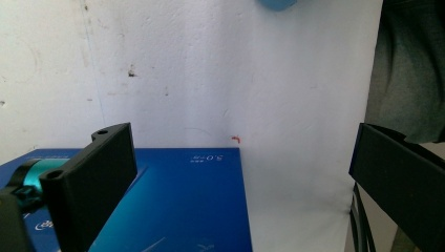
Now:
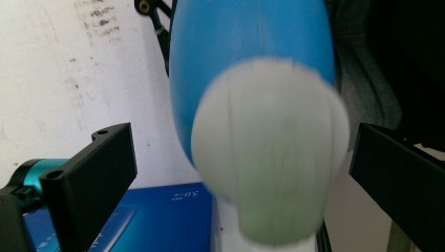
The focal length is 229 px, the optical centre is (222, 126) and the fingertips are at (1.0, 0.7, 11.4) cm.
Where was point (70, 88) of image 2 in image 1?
[78, 10]
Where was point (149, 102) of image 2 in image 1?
[174, 38]
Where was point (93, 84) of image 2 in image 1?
[107, 7]
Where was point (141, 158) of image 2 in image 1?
[155, 109]
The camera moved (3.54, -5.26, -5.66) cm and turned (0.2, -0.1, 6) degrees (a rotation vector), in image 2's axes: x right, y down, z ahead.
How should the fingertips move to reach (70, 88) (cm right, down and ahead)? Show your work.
Match in image 1: (78, 10)
Lens distortion: small
Without the rotation = (78, 10) rotated by (-0.2, 0.1, -6) degrees = (68, 27)
Disparity in y = 27 - 88 = -61 px
Pixels from centre = 27 - 126 = -99 px
Depth = (focal length × move down - pixels from centre × move ahead) / disparity = (229 × (-5.26) - (-99) × (-5.66)) / (-61) = (-1204.54 - 560.34) / (-61) = -1764.88 / (-61) = 28.9 cm
Right of the camera ≈ -19.4 cm
Down from the camera ≈ -4.8 cm
From the fingertips = (right, down, depth) - fingertips = (-19.4, -4.8, 28.9) - (1.0, 0.7, 11.4) = (-20.4, -5.5, 17.5) cm
Is that point where the fingertips would close? no
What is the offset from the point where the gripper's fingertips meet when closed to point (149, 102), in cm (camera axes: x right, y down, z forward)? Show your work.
Match in image 1: (174, 38)
Lens distortion: small
Without the rotation = (174, 38) rotated by (-0.2, 0.1, -6) degrees = (166, 44)
Disparity in y = 44 - 102 = -58 px
Pixels from centre = 44 - 126 = -82 px
Depth = (focal length × move down - pixels from centre × move ahead) / disparity = (229 × (-5.26) - (-82) × (-5.66)) / (-58) = (-1204.54 - 464.12) / (-58) = -1668.66 / (-58) = 28.8 cm
Right of the camera = (x - centre x) × depth / focal length = (149 - 222) × 28.8 / 229 = -9.2 cm
Down from the camera = (y - centre y) × depth / focal length = (102 - 126) × 28.8 / 229 = -3.0 cm
From the fingertips = (right, down, depth) - fingertips = (-9.2, -3.0, 28.8) - (1.0, 0.7, 11.4) = (-10.2, -3.7, 17.4) cm
Is that point where the fingertips would close? no
